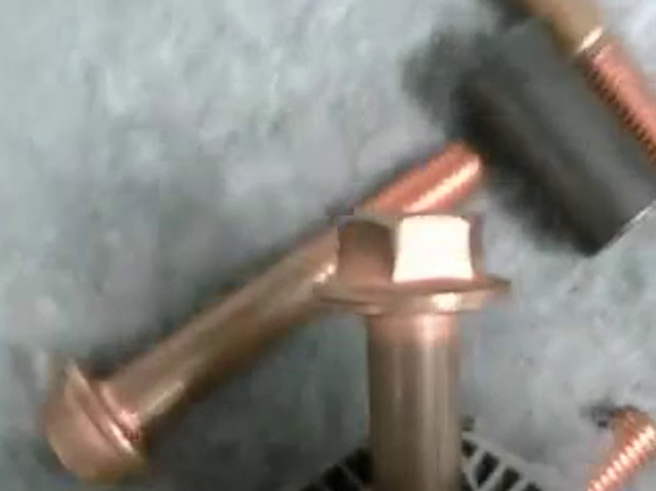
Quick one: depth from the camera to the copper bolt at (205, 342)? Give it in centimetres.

Roughly 14.1 centimeters from the viewpoint.

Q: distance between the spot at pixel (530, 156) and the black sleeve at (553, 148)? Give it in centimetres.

~0.4 centimeters

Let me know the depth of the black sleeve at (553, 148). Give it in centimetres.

It's 13.9 centimeters away.

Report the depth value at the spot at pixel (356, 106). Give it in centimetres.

15.5 centimeters, roughly.

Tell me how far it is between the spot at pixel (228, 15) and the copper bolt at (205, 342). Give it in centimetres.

Straight line: 5.4 centimeters.

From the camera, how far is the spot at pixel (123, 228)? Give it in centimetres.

Roughly 15.2 centimeters.

